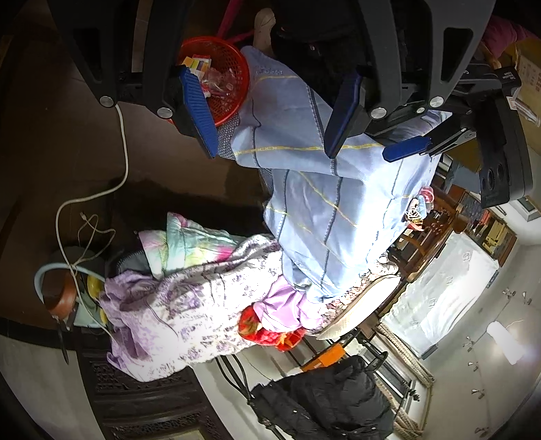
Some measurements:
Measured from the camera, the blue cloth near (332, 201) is 16 inches away.
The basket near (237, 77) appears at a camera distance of 16 inches.
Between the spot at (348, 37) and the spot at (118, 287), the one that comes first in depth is the spot at (348, 37).
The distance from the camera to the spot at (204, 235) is 20 inches.
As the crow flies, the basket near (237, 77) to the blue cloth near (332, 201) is 14 inches.
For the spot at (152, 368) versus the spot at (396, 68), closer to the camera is the spot at (396, 68).
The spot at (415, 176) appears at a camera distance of 16 inches.
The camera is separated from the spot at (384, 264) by 50 inches.
